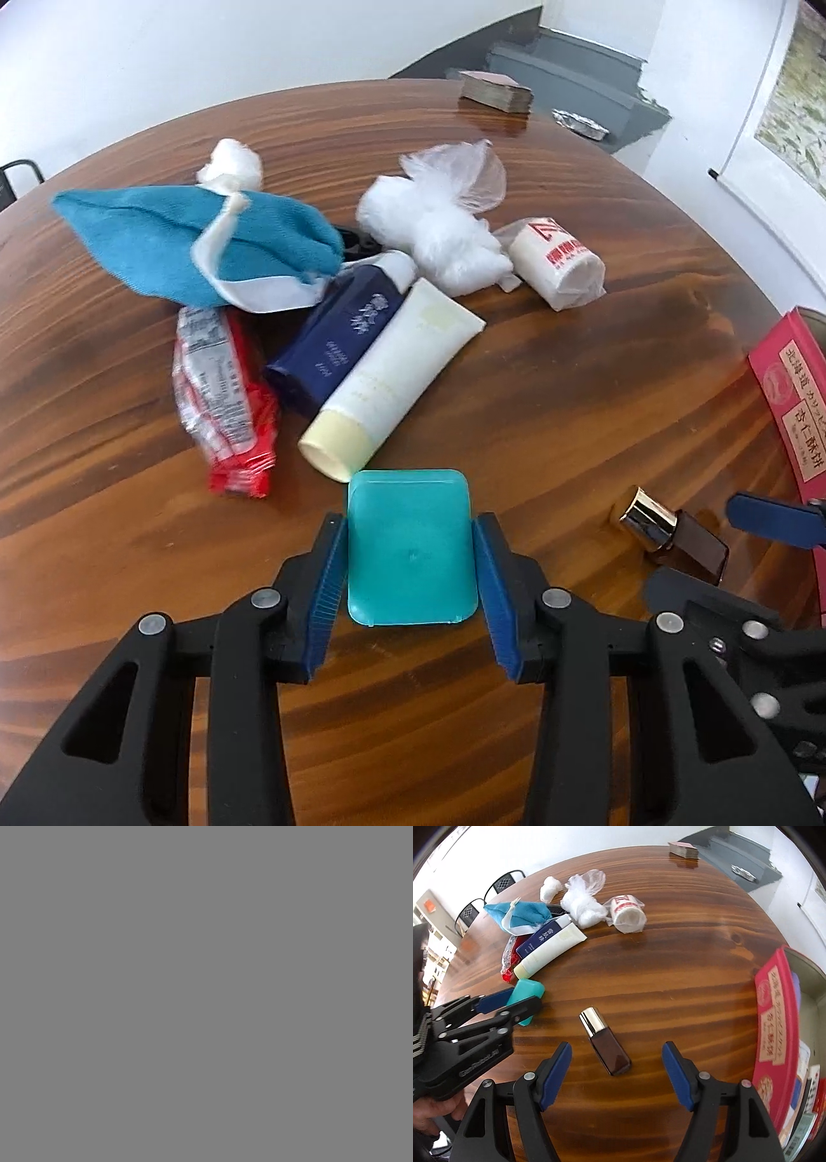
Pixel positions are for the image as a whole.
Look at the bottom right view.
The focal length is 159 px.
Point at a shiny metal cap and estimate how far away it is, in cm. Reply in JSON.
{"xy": [593, 1021], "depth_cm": 12.9}
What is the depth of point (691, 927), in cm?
17.5
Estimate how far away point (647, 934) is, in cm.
18.1
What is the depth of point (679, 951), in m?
0.163
